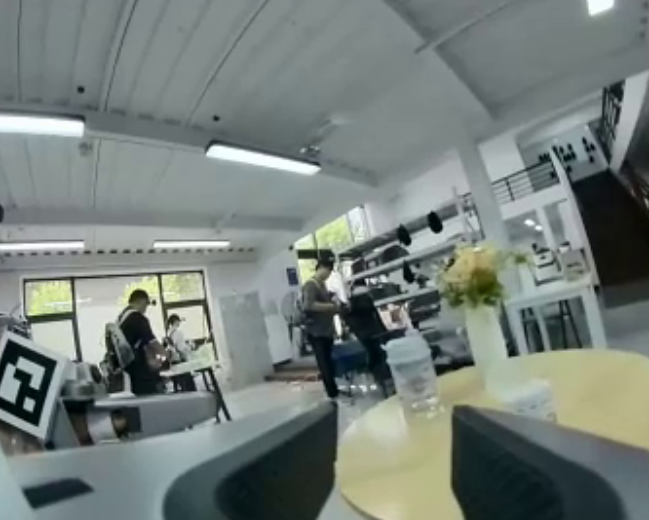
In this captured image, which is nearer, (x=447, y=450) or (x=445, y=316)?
(x=447, y=450)

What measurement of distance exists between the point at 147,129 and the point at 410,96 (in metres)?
2.44

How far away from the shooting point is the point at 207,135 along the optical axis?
272.7 cm

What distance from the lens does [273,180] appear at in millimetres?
3898

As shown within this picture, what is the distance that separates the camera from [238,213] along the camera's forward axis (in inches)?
183.23

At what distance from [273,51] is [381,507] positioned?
2.54 metres

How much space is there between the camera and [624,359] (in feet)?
1.20

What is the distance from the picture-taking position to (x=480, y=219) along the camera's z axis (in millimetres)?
3012

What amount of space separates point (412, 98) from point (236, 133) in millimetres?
1790

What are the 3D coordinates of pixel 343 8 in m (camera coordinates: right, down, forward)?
(0.047, -1.707, 1.650)

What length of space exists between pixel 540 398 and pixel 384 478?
0.771 ft

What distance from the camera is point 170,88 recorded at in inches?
83.12

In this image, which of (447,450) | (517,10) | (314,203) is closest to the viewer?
(447,450)

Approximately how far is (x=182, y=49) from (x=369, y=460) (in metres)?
2.51

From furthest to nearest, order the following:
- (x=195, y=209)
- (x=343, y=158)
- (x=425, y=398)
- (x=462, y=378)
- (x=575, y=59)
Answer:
(x=195, y=209) > (x=343, y=158) > (x=575, y=59) > (x=462, y=378) > (x=425, y=398)

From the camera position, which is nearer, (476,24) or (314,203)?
(476,24)

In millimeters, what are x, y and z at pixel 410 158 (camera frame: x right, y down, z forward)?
(1134, -1404, 3761)

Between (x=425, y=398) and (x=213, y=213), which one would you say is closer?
(x=425, y=398)

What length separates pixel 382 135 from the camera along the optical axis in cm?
325.6

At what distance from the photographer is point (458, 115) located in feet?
9.81

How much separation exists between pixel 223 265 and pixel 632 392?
5.83 m

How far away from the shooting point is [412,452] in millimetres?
385

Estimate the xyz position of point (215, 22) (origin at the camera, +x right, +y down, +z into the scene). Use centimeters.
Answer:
(-79.3, -153.9, 164.0)
